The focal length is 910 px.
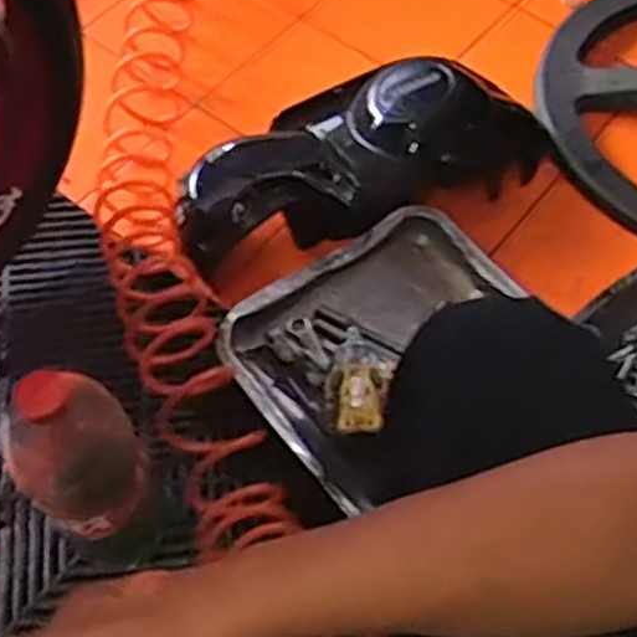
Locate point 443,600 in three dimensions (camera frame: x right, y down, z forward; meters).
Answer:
(0.056, 0.126, 0.399)

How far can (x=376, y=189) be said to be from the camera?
3.177 feet

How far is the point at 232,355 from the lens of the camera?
893mm

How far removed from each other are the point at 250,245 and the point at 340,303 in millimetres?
123

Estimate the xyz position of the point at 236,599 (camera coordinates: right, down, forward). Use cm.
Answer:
(-3.6, 12.3, 39.1)

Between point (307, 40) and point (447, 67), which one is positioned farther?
point (307, 40)

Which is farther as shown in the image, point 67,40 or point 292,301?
point 292,301

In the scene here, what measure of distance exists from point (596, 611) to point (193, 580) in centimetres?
18.0

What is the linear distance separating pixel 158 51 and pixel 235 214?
30.2 cm

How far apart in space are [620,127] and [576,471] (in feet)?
2.56

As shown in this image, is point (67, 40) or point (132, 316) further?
point (132, 316)

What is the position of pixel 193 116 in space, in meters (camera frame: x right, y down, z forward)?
(-0.150, -0.240, 1.103)

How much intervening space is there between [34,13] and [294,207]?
0.31m

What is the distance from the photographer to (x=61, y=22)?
81.9cm

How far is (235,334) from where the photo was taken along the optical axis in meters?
0.90

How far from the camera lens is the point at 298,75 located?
1.17 m

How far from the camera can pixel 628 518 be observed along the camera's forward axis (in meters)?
0.38

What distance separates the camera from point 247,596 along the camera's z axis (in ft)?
1.29

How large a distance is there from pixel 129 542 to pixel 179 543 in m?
0.05

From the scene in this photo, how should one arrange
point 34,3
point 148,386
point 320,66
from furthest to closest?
point 320,66 > point 148,386 > point 34,3

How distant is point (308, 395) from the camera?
0.90m

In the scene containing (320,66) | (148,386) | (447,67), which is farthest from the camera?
(320,66)

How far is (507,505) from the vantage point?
39.7cm
